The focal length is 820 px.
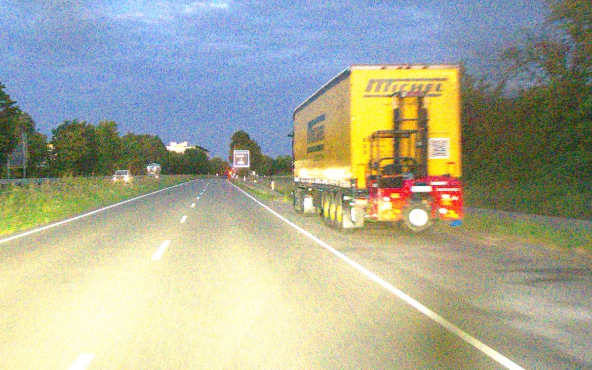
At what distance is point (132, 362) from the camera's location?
659 cm

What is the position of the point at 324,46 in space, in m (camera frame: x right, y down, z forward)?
(0.67, -3.10, 19.30)

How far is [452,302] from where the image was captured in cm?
1019

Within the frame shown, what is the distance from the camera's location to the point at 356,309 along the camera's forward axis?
9.48 m

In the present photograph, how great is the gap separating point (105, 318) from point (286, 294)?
2716 mm

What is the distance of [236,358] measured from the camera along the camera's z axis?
268 inches

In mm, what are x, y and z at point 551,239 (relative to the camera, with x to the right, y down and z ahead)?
(4951, 1010, 16365)

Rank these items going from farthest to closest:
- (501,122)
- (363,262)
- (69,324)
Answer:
(501,122) → (363,262) → (69,324)

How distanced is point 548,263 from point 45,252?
352 inches

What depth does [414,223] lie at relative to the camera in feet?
60.5

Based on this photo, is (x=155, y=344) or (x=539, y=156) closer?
(x=155, y=344)

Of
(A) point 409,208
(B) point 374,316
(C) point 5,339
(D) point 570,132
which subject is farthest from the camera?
(D) point 570,132

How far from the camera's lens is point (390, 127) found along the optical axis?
19.5 metres

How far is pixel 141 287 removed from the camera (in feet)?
35.3

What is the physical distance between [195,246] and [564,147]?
76.8ft

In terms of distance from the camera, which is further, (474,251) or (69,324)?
(474,251)

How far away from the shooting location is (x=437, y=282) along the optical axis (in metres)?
12.1

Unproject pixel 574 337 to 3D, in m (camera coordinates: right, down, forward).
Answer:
(2.67, 1.40, 8.15)

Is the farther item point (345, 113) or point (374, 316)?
point (345, 113)

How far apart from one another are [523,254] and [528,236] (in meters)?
1.92

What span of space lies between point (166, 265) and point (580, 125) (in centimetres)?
2252

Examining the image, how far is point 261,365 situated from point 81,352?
1578mm

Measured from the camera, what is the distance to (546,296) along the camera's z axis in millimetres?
10590
